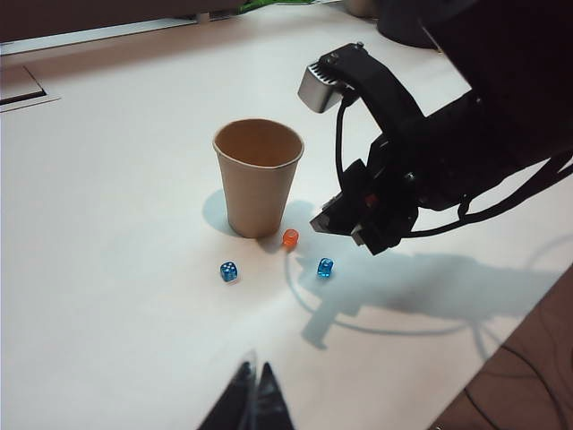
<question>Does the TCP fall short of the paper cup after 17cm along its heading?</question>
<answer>yep</answer>
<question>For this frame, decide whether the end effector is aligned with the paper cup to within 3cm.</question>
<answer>nope</answer>
